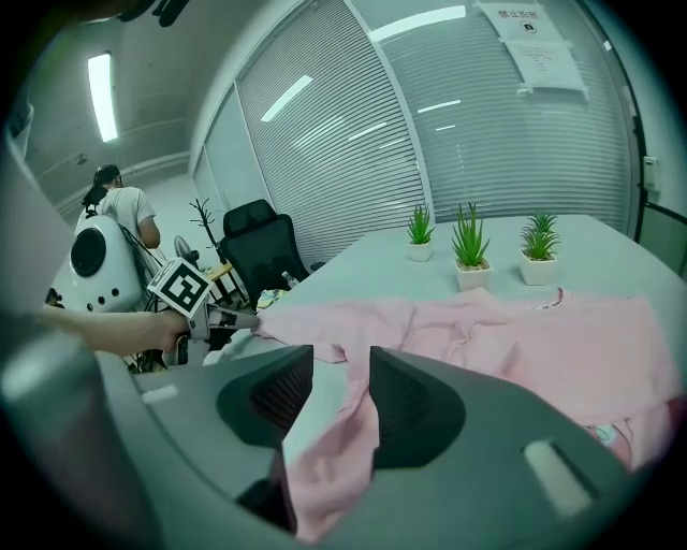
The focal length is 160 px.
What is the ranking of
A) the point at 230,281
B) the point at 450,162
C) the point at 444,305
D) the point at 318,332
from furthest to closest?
the point at 230,281, the point at 450,162, the point at 318,332, the point at 444,305

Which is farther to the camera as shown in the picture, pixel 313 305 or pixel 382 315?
pixel 313 305

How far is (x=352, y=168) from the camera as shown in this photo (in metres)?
0.755

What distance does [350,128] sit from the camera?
25.53 inches

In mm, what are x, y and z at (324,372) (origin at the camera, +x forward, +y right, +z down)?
(184, -24, 130)

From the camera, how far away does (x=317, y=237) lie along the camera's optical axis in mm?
1122

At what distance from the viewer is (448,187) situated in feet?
1.890

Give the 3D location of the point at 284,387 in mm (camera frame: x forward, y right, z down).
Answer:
(67, -29, 58)

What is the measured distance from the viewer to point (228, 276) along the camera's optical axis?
2315 mm

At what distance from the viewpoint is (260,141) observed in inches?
38.12

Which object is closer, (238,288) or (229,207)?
(229,207)

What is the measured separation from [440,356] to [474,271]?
0.135 meters

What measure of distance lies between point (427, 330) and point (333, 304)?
0.169 m

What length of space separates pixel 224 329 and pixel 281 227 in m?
0.934

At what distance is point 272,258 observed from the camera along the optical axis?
106.4cm

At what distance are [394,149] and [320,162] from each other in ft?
1.398

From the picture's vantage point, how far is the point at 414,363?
6.8cm
